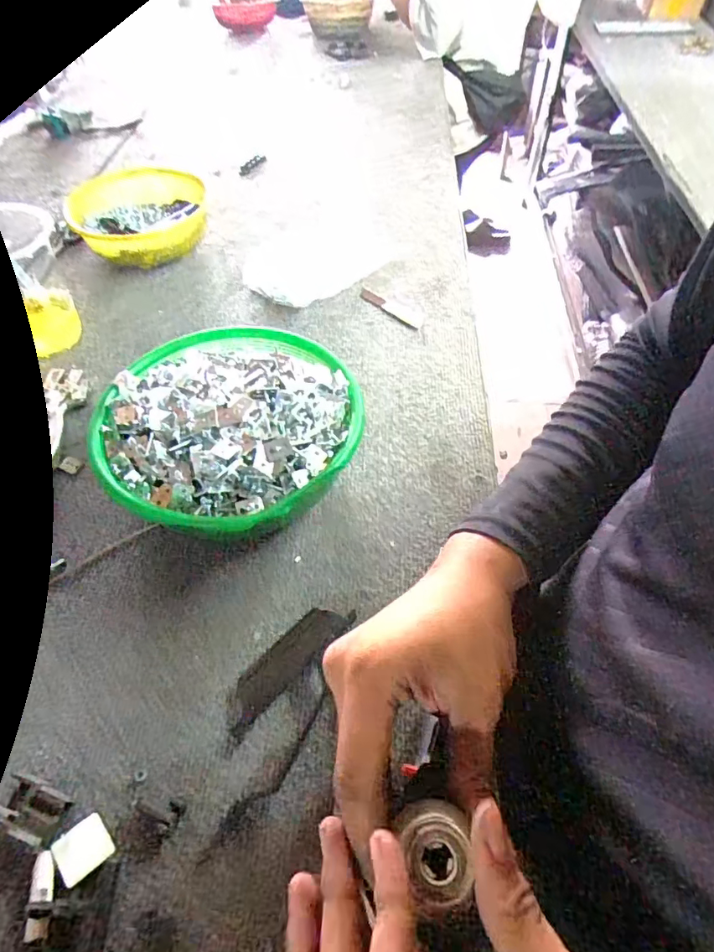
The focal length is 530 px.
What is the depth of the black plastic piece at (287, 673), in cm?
40.5
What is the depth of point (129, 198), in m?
0.676
